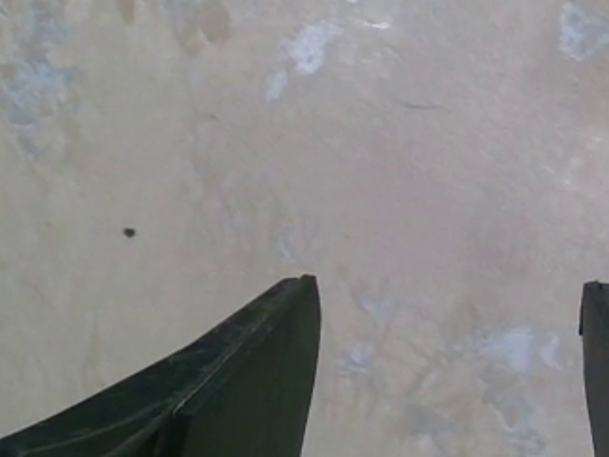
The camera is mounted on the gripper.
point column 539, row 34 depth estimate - 22 centimetres.
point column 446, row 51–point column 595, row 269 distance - 8 centimetres.
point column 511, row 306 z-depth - 26 centimetres.
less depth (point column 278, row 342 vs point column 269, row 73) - Point column 278, row 342.
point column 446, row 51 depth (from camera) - 24 centimetres.
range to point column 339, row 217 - 28 centimetres.
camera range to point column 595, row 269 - 24 centimetres.
